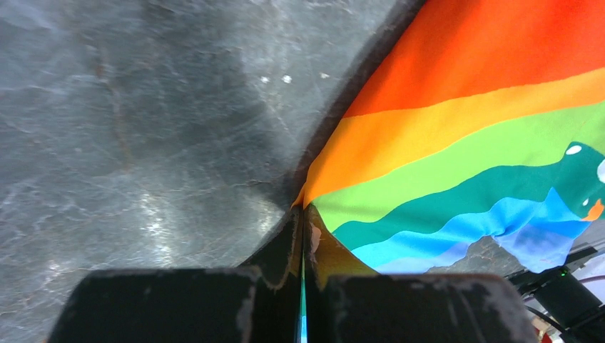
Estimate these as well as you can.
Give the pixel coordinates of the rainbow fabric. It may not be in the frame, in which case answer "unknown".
(x=456, y=142)

